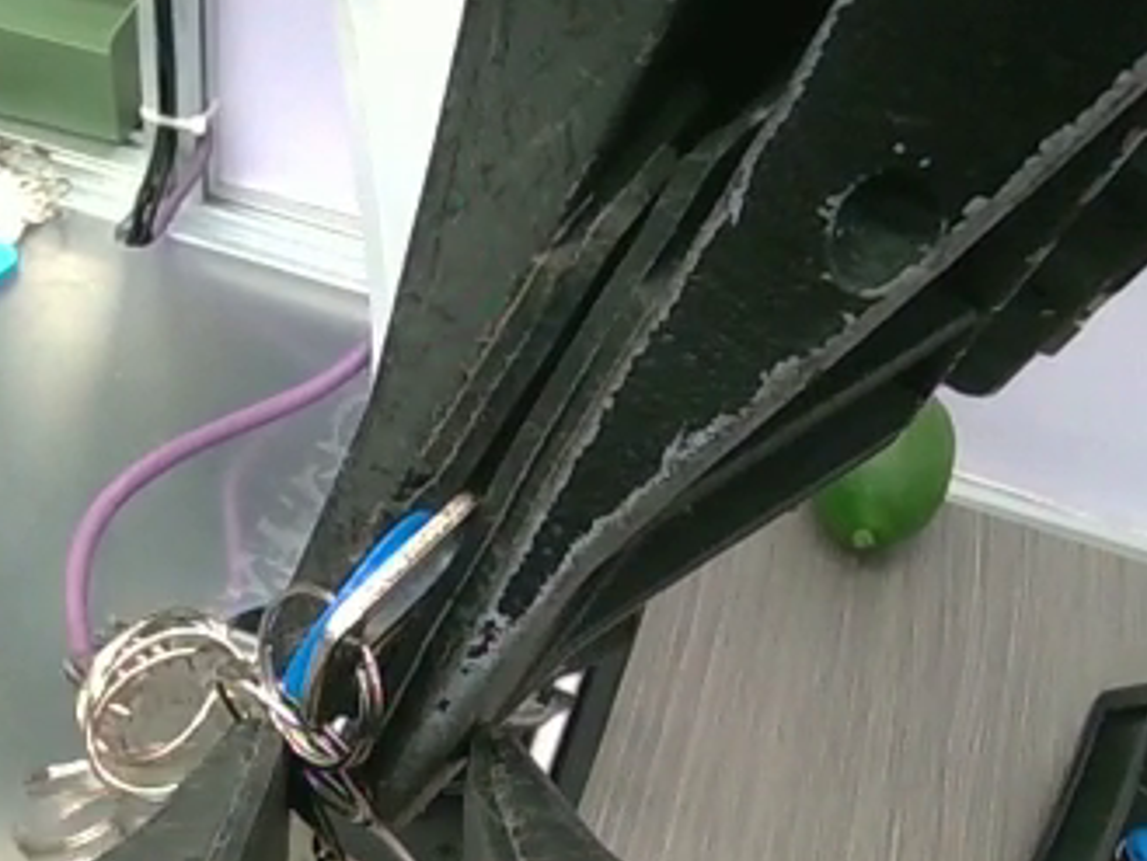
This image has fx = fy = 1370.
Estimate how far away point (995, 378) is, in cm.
15.1
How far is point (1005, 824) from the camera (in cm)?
53.1
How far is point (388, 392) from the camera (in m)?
0.125
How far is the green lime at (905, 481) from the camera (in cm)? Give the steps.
Physical size: about 6.4 cm
Edge pixels: (836, 538), (952, 443)
Size in the image = sqrt((952 - 836)^2 + (538 - 443)^2) = 150 px
Distance from the camera = focal length * physical size / size in the image = 1370 * 6.4 / 150 = 58.5 cm
